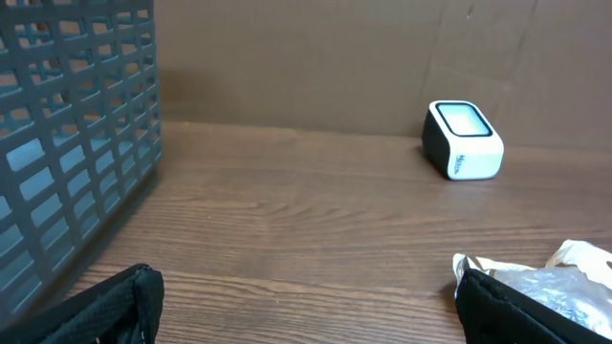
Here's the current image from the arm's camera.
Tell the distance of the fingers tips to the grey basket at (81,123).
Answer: approx 24.6 cm
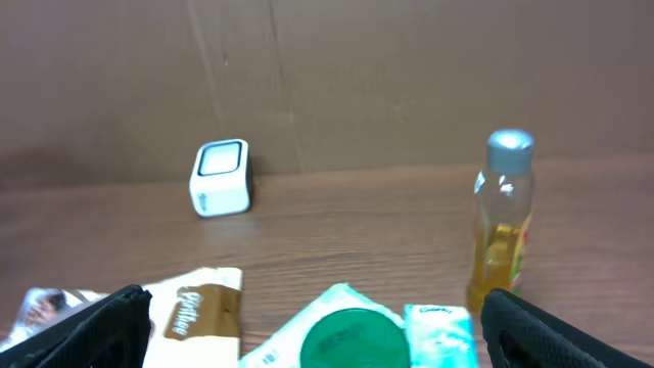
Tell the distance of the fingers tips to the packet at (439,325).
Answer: approx 21.0 cm
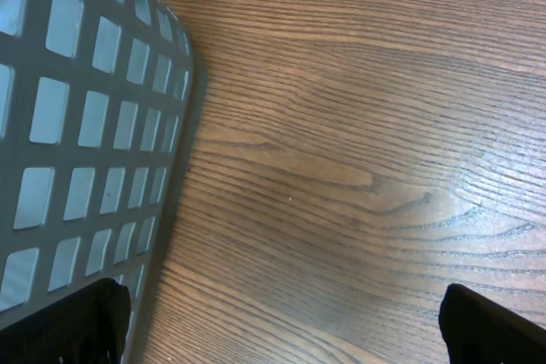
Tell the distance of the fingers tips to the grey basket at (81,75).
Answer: approx 12.4 cm
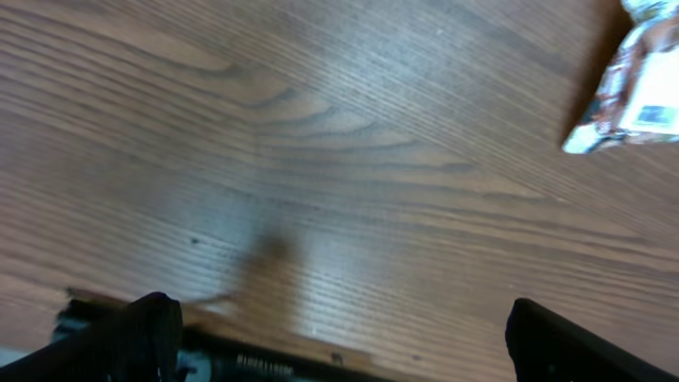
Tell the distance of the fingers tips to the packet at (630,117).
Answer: approx 25.8 cm
